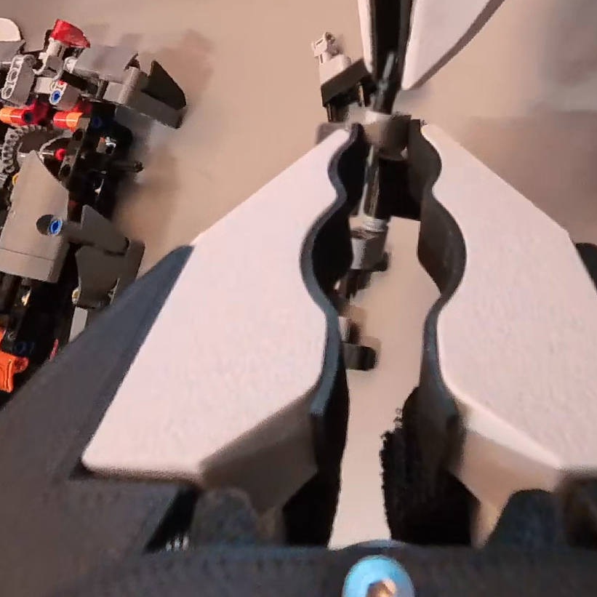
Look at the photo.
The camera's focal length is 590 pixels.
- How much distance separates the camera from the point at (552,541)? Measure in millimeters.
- Around 59 millimeters.
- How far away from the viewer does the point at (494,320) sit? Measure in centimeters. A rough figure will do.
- Looks like 8 centimeters.
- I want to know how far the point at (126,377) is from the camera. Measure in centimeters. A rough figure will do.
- 8 centimeters or so.
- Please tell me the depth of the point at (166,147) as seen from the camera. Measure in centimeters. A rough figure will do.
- Somewhere near 27 centimeters.
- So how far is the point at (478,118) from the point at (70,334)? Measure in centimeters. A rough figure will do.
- 18 centimeters
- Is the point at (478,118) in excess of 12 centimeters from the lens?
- Yes.
